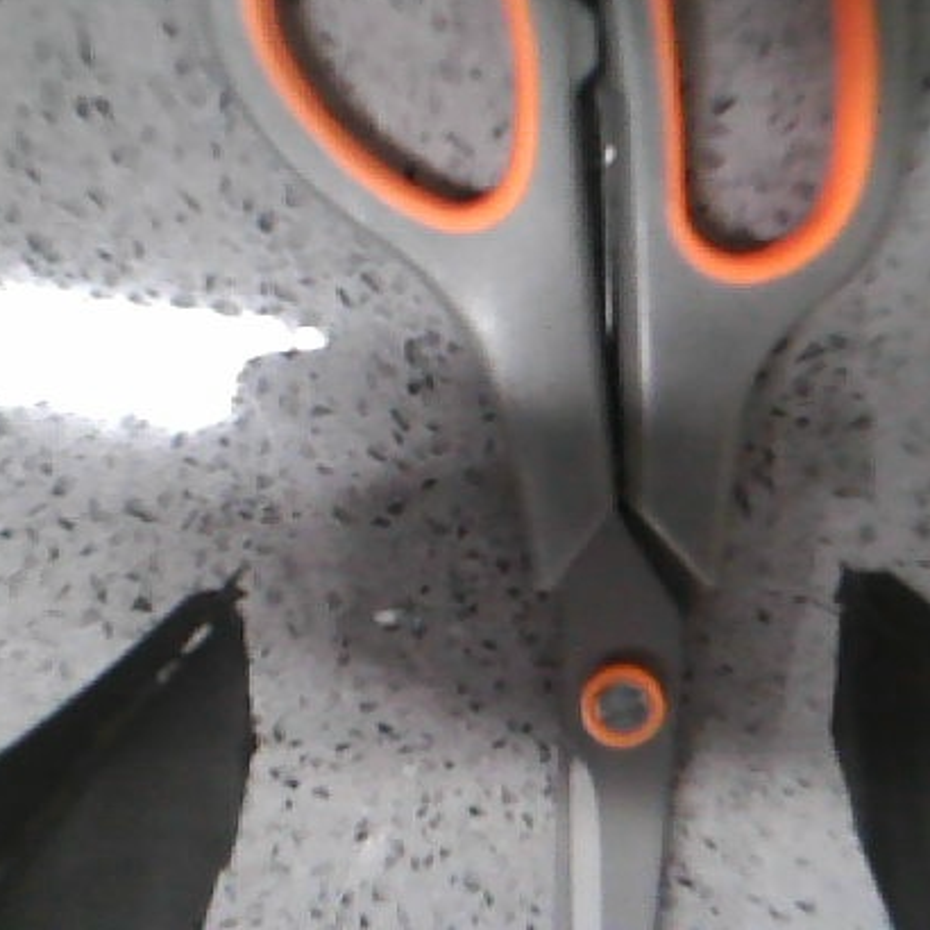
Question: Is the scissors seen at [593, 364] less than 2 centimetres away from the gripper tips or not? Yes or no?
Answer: No

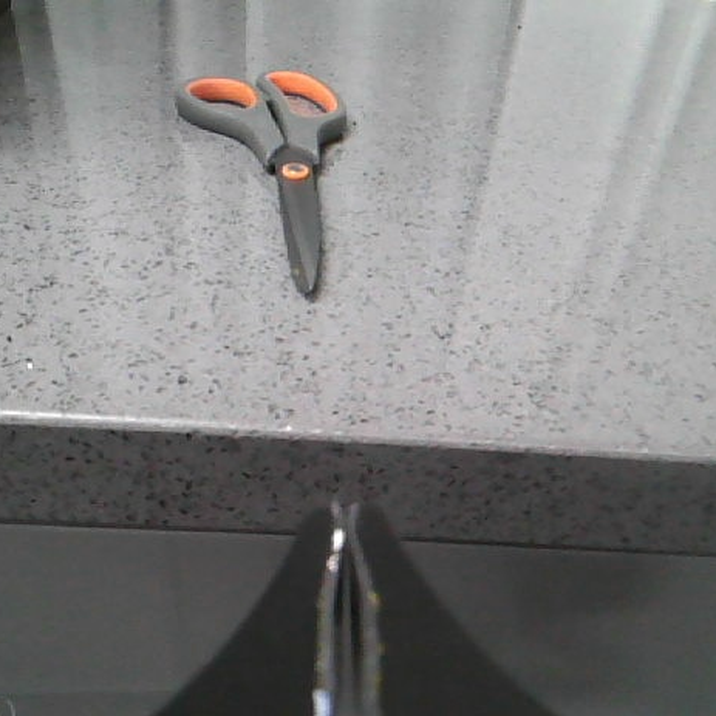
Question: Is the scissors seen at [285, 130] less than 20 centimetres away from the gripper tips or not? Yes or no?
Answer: No

